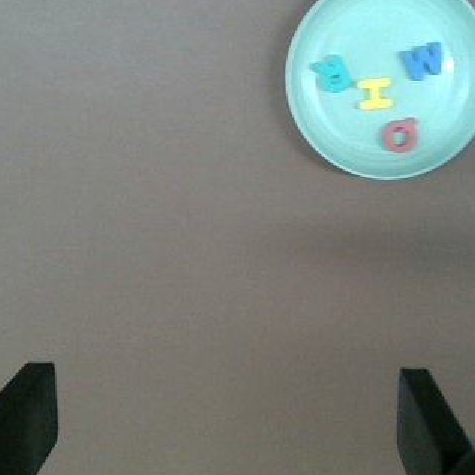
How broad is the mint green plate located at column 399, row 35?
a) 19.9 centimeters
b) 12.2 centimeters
a

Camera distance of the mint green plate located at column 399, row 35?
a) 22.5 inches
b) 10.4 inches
a

